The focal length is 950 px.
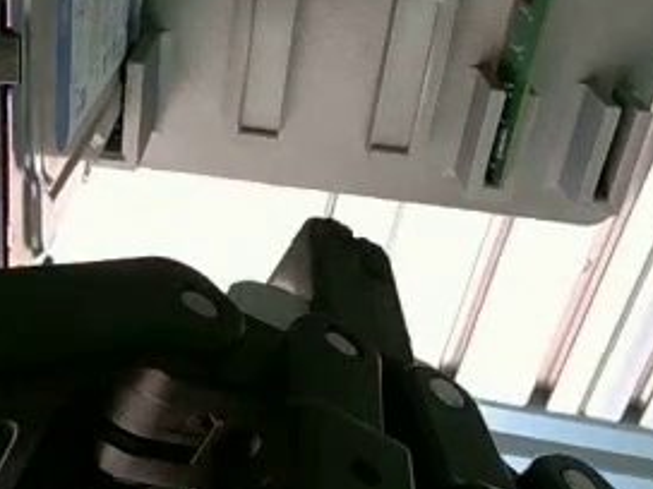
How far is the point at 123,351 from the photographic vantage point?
4.08 inches

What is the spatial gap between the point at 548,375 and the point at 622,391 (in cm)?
3.1

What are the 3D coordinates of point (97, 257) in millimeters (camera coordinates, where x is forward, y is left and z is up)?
(345, 84, -5)

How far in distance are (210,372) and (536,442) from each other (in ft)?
0.989

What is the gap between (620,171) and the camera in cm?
30.6

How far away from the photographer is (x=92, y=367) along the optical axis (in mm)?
102

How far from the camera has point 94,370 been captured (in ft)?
0.337

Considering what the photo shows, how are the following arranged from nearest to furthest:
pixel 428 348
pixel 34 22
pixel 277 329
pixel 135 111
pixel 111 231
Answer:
pixel 277 329
pixel 34 22
pixel 135 111
pixel 111 231
pixel 428 348

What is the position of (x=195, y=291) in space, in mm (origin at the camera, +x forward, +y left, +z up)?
(117, 16, -6)

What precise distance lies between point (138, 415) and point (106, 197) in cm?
23.6

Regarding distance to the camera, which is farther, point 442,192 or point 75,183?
point 442,192

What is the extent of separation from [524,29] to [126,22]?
0.117m

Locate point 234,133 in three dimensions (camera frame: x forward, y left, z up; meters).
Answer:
(0.313, 0.030, 0.036)

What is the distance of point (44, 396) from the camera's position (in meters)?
0.098

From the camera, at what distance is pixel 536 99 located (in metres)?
0.293

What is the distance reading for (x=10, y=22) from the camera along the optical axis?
15.6cm

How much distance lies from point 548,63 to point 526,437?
0.156m

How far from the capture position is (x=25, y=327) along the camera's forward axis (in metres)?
0.098

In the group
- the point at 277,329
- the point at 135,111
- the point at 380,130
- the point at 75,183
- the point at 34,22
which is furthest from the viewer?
the point at 380,130

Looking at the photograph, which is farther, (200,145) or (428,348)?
(428,348)

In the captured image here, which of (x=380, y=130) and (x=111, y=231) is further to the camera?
(x=111, y=231)

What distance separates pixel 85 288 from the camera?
0.107 m

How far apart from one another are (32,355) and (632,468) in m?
0.350
